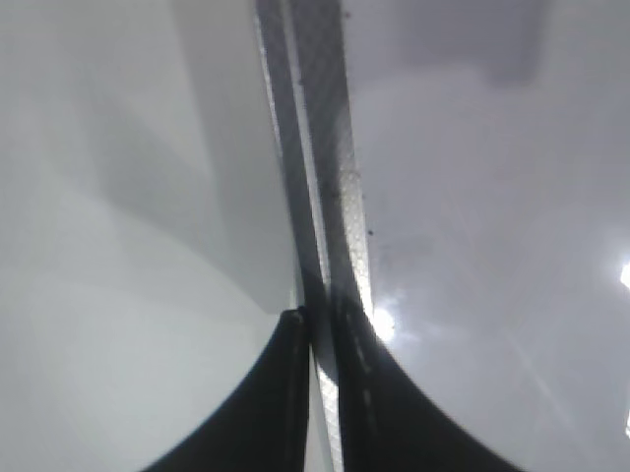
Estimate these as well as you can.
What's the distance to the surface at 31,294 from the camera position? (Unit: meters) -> 0.131 m
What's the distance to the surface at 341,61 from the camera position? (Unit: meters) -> 0.112 m
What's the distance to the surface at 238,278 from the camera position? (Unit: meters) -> 0.136 m
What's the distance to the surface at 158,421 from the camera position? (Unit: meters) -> 0.155 m
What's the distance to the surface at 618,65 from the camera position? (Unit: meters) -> 0.122 m
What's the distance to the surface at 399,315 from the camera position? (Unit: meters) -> 0.146 m
